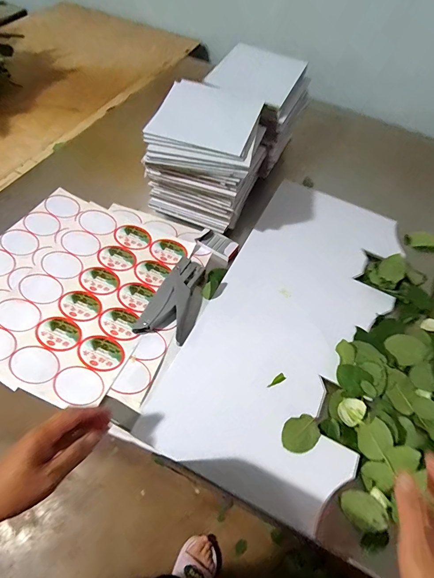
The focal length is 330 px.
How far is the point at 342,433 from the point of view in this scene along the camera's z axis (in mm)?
459

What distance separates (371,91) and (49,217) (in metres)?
1.12

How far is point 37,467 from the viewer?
12.50 inches

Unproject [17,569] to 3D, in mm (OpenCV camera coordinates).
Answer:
(-549, 771, 919)

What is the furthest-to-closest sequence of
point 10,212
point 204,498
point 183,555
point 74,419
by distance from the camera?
point 204,498
point 183,555
point 10,212
point 74,419

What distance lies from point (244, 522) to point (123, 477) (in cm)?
39.6

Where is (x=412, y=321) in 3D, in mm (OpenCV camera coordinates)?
(330, 56, 565)

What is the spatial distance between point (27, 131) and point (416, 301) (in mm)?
914

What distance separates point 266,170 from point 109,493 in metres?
1.04

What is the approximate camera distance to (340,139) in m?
0.80

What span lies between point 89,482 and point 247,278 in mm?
889

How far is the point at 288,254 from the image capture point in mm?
624

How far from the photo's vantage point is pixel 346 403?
1.599ft

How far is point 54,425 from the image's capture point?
0.34 metres

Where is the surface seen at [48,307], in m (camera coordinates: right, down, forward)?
(-0.267, 0.030, 0.530)

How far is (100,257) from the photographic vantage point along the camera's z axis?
58.4 centimetres

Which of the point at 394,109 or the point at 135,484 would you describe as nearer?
the point at 135,484

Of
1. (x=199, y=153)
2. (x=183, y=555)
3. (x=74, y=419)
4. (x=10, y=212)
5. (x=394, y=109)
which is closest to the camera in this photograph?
(x=74, y=419)

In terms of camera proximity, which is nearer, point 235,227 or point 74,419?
point 74,419

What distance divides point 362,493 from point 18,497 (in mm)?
387

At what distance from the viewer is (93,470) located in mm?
1050

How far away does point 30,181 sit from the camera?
2.191 ft

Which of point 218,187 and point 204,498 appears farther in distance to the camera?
point 204,498
